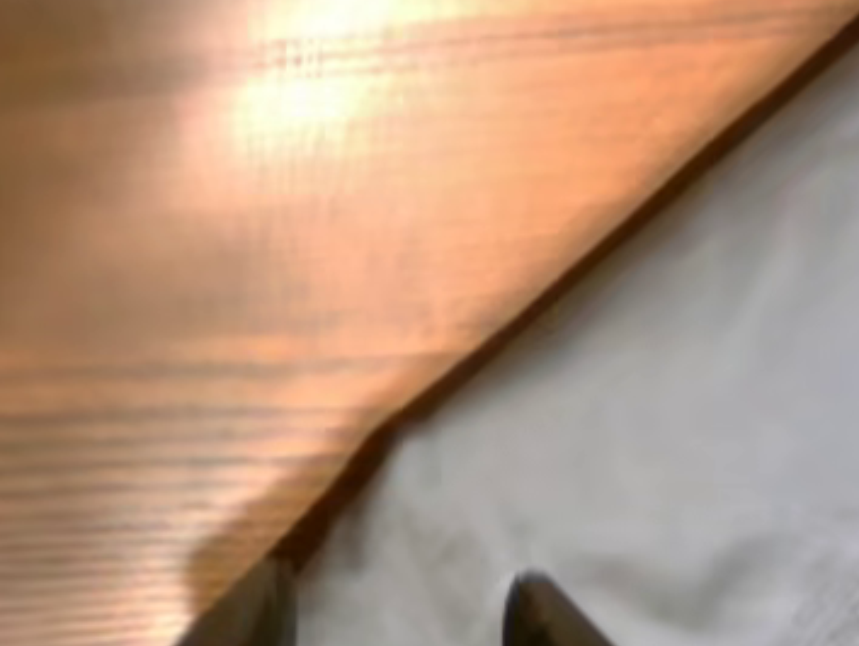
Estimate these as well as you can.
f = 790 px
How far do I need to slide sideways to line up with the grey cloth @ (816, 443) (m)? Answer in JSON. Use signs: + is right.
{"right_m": 0.121}

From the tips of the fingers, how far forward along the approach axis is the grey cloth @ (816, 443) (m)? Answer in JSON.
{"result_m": 0.120}

